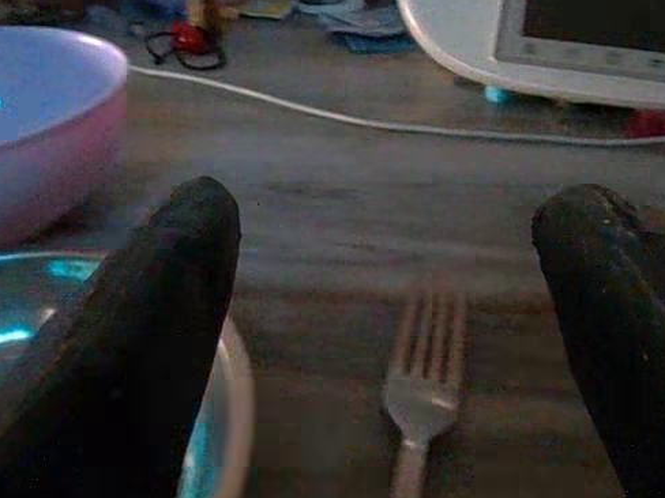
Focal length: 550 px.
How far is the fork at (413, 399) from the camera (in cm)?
16.3
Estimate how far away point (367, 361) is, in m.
0.177
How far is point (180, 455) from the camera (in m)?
0.075
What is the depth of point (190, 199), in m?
0.089
